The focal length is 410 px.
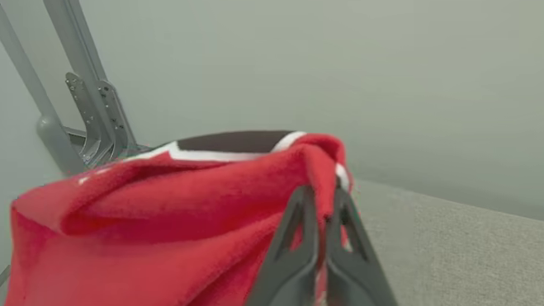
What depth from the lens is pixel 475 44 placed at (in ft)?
1.545

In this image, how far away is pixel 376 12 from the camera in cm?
46.7

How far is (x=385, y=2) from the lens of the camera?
456 mm

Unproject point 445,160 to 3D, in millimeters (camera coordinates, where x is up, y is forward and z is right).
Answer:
(-11, 608, 269)

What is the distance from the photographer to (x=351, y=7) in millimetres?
469

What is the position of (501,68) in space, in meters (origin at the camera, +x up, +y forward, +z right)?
(0.106, 0.488, 0.287)

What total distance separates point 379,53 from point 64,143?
61.1cm

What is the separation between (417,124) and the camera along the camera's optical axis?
567 mm

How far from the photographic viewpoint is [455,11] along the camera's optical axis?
17.67 inches

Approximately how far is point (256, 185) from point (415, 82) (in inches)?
17.66

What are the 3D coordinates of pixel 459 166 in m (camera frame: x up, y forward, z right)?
(-0.020, 0.611, 0.294)

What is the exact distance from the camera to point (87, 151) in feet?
3.019

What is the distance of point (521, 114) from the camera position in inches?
20.79

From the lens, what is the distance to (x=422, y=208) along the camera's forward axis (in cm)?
36.2

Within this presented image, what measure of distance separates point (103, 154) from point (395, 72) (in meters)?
0.654
